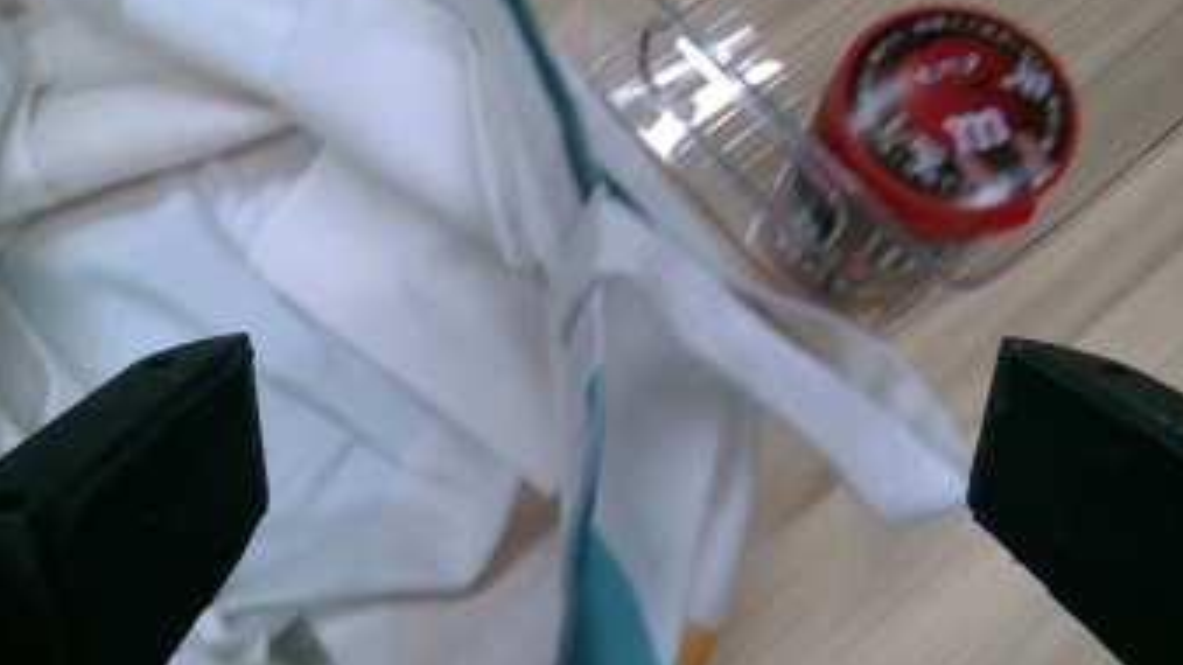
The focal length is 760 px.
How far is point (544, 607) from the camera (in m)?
0.228
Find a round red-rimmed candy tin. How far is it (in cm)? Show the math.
Location: (946, 113)
Edge pixels: (868, 31), (1033, 197)
Span in pixels = √((1033 − 868)² + (197 − 31)²) = 234 px
Physical span ≈ 6.2 cm
Depth = focal length × physical span / span in pixels = 760 × 6.2 / 234 = 20.1 cm
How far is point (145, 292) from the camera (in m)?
0.269
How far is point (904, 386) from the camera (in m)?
0.217
